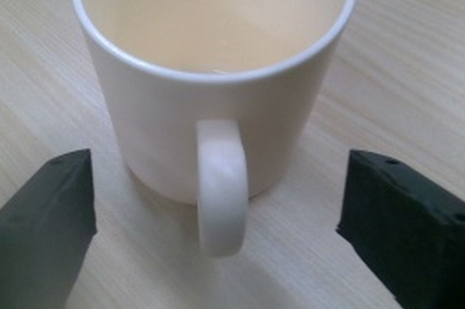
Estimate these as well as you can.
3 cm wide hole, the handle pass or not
yes
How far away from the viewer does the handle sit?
roughly 9.7 cm
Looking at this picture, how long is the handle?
roughly 3.8 cm
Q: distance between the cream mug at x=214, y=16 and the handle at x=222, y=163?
roughly 10.2 cm
